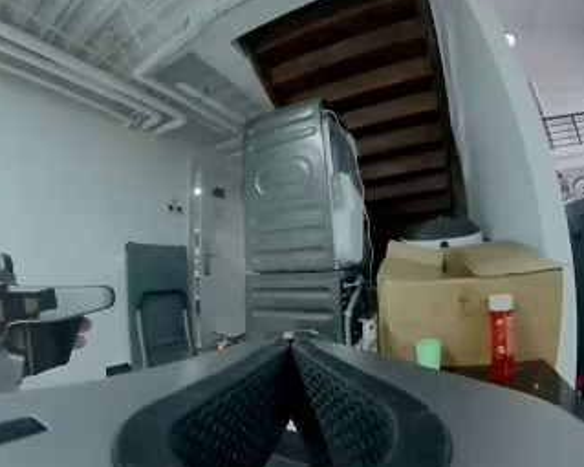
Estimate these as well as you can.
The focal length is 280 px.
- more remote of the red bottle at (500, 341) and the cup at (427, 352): The cup.
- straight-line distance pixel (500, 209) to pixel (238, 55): 1.92 m.
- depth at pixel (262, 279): 1.33 m.
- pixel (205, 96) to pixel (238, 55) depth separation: 0.37 m.
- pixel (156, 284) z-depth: 2.22 m.
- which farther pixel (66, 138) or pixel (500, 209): Pixel (66, 138).
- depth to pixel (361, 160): 2.42 m.
